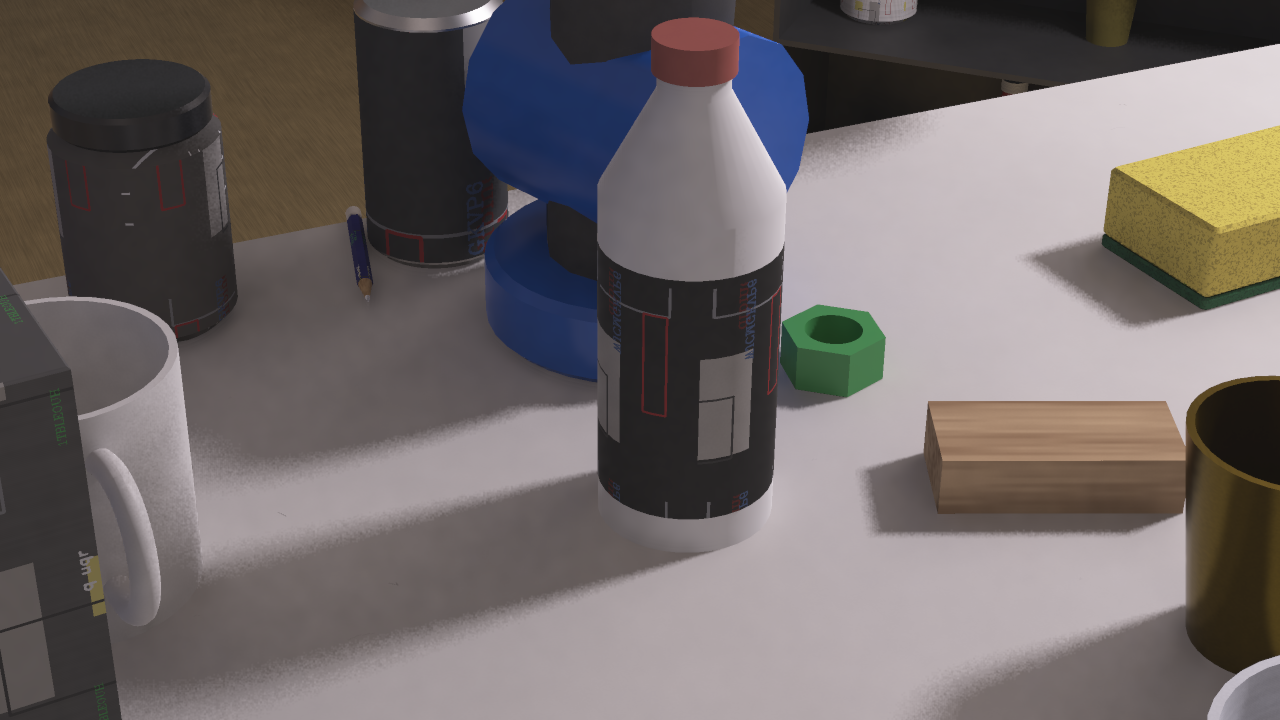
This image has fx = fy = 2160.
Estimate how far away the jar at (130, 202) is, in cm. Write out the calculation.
True size ~ 7.1 cm
Edge pixels: (56, 210), (227, 193)
Size in pixels = sqrt((227 - 56)**2 + (210 - 193)**2) = 172 px
Distance from the camera = focal length * true size / size in pixels = 2160 * 7.1 / 172 = 89.2 cm
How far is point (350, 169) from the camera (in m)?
2.686
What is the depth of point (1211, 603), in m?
0.736
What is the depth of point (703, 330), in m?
0.755
